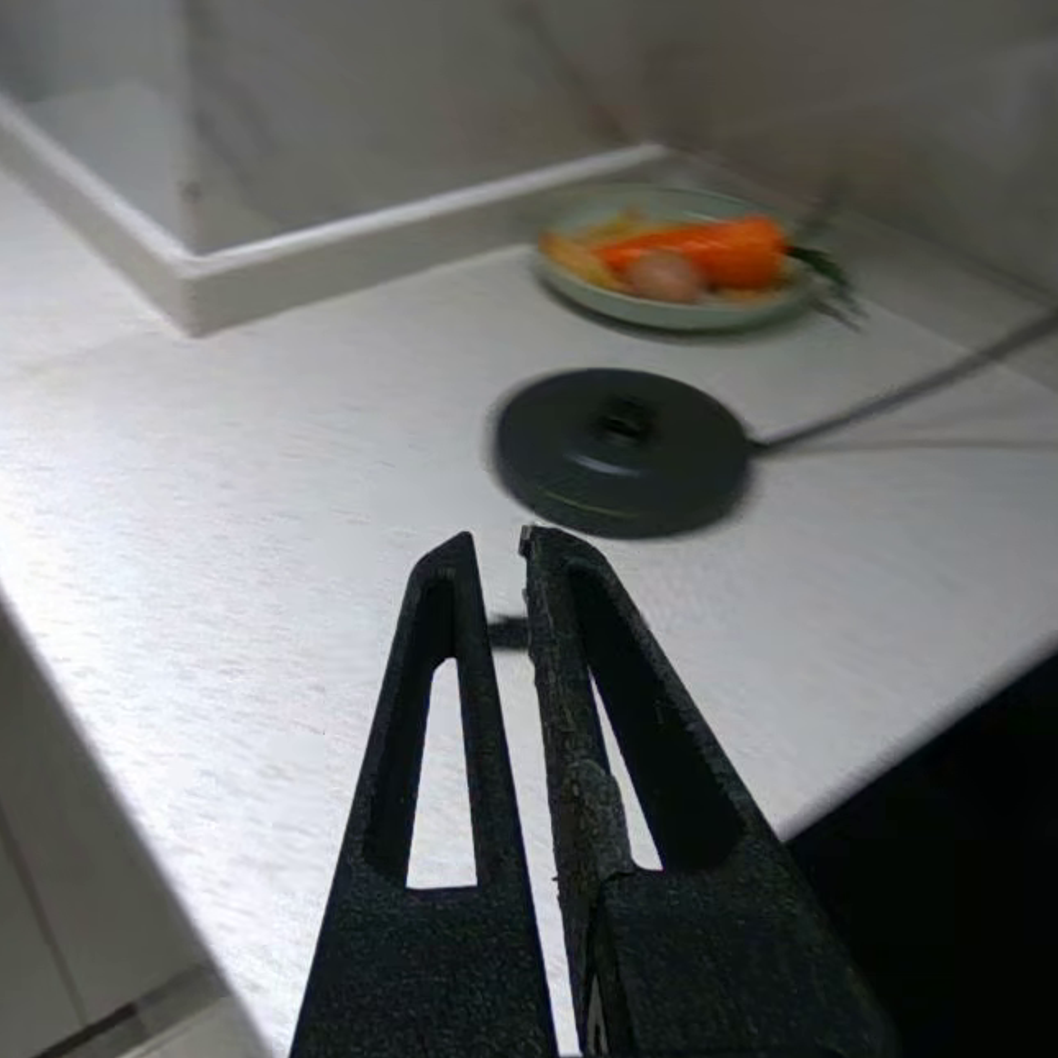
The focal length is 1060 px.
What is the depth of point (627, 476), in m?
0.516
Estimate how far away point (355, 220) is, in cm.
67.8
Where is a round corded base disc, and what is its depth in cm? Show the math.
Position in the image: (622, 448)
Edges: (494, 453), (752, 453)
Span in pixels = 752 - 494 = 258 px
True span: about 12.8 cm
Depth = focal length * true span / span in pixels = 1060 * 12.8 / 258 = 52.6 cm
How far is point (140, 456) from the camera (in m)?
0.550
